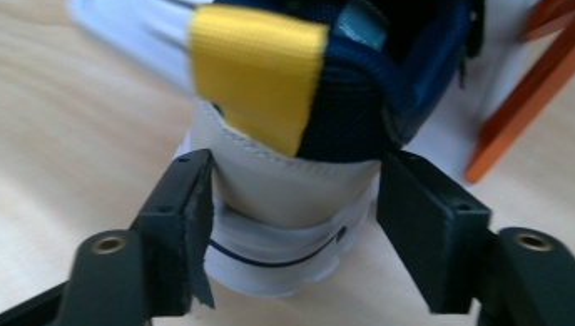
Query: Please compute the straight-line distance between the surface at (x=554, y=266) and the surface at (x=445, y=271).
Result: 1.8 centimetres
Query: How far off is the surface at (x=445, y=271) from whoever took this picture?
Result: 7.5 centimetres
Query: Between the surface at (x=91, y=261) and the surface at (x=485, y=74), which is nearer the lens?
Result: the surface at (x=91, y=261)
